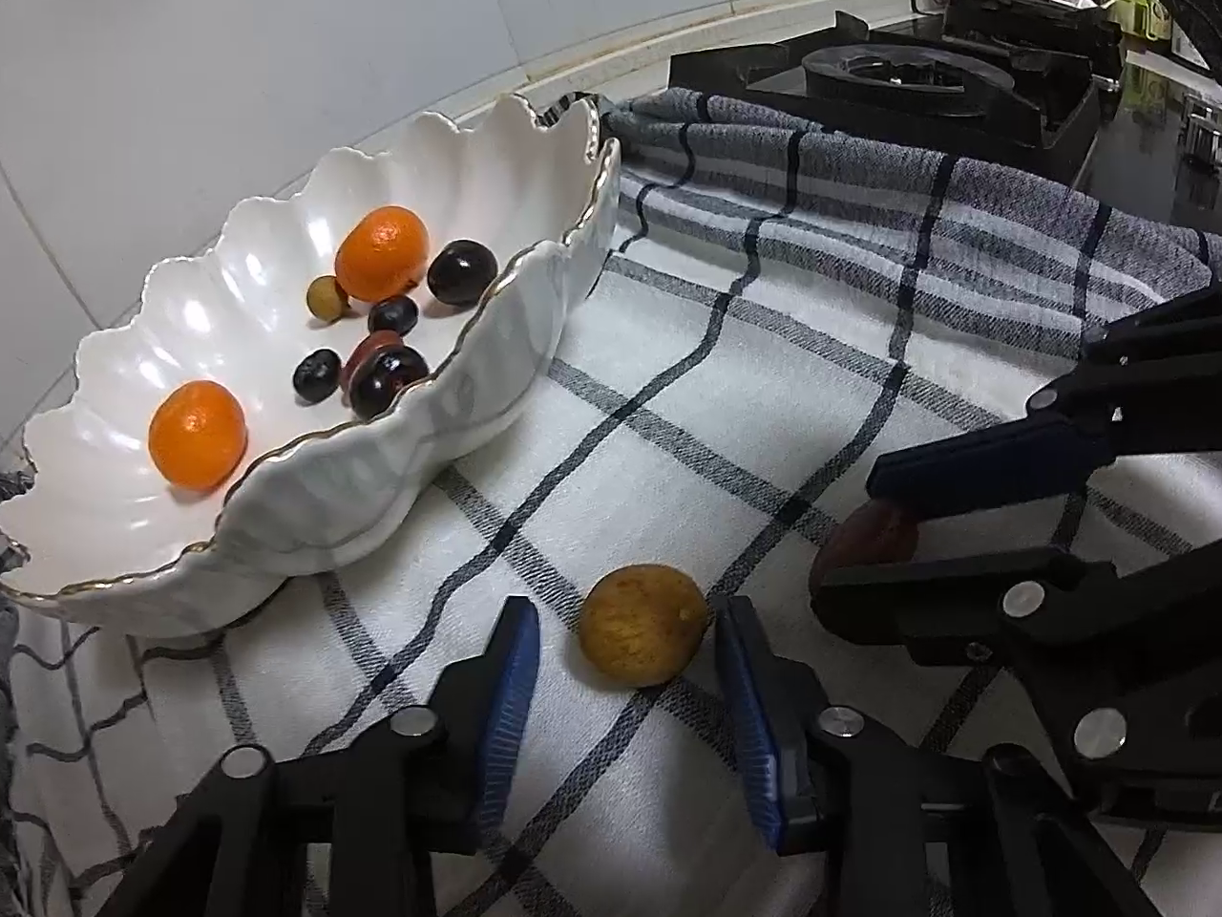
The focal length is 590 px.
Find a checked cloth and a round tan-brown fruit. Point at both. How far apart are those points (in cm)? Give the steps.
Checked cloth: pixel (807, 302), depth ≈ 19.6 cm
Round tan-brown fruit: pixel (647, 612), depth ≈ 11.3 cm
Difference across the image ≈ 10.5 cm
Depth difference = 19.6 - 11.3 = 8.3 cm
Total distance = sqrt(difference across the image^2 + depth difference^2) = sqrt(10.5^2 + 8.3^2) = 13.4 cm
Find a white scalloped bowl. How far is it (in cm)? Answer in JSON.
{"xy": [547, 189], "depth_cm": 21.8}
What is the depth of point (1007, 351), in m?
0.157
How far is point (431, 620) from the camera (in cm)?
14.5
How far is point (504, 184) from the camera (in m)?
0.245
